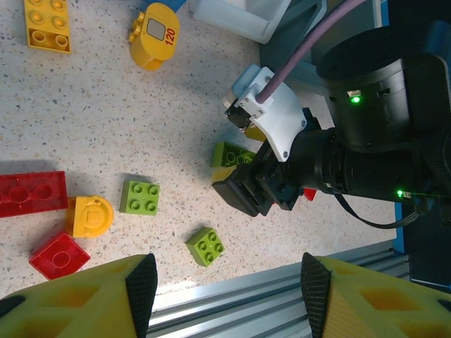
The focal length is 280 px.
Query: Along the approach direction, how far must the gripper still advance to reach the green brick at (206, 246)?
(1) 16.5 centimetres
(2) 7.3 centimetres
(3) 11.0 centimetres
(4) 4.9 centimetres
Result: 1
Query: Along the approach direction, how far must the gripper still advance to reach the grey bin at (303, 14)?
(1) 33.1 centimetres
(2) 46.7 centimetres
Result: 1
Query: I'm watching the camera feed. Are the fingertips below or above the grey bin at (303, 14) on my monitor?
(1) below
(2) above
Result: 1
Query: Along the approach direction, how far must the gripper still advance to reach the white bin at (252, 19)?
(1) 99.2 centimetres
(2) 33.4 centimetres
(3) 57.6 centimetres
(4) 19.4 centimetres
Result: 2
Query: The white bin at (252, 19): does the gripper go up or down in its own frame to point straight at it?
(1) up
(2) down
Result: 1
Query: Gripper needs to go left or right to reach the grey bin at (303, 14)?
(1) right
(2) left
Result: 1
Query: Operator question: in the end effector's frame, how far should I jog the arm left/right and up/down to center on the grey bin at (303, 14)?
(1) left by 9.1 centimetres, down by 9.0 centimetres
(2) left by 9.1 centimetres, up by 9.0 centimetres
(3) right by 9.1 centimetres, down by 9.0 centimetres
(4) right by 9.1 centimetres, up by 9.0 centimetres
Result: 4
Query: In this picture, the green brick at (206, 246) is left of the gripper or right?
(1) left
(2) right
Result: 1
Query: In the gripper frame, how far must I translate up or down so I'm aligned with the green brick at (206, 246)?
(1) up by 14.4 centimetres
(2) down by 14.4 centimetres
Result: 2
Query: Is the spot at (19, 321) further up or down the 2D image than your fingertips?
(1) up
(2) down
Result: 2
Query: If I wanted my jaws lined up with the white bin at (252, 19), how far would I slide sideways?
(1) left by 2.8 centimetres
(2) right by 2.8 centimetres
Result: 2
